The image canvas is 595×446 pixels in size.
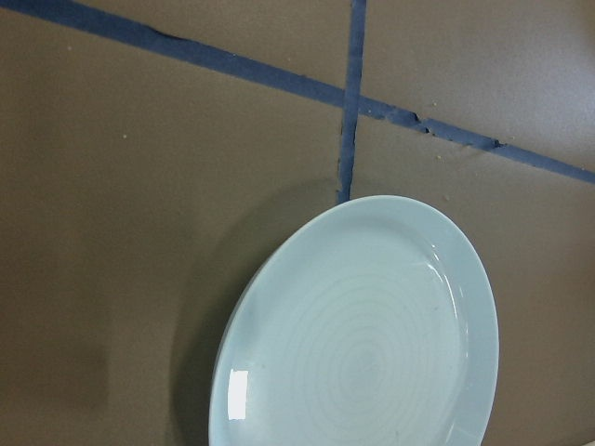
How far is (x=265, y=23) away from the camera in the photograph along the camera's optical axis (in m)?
0.20

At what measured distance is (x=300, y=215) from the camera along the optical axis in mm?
212

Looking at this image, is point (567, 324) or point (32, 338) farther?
point (567, 324)

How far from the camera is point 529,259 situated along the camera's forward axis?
32.2cm

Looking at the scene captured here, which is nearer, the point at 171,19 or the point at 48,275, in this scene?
the point at 48,275

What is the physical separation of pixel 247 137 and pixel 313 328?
98mm

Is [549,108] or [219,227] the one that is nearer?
[219,227]

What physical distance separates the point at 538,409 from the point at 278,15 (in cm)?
33.7

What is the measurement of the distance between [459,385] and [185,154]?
0.22 meters

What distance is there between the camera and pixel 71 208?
0.520ft

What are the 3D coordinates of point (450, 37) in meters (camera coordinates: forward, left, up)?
(0.268, -0.095, 0.117)

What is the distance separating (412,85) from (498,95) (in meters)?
0.09

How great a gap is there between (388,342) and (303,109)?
0.443 feet

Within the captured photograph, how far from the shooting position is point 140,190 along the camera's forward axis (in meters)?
0.17

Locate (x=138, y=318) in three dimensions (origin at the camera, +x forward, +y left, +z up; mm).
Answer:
(172, 63, -37)

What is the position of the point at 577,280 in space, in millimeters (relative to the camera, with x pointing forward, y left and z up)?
(362, -235, -46)

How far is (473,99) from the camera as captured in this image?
281 mm

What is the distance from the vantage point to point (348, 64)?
22.6cm

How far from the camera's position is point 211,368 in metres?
0.19

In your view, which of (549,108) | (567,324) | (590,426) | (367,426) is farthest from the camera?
(590,426)

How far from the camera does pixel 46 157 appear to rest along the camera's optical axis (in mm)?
154

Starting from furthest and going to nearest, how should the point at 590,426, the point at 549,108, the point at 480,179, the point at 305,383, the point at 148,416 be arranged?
the point at 590,426
the point at 549,108
the point at 480,179
the point at 305,383
the point at 148,416
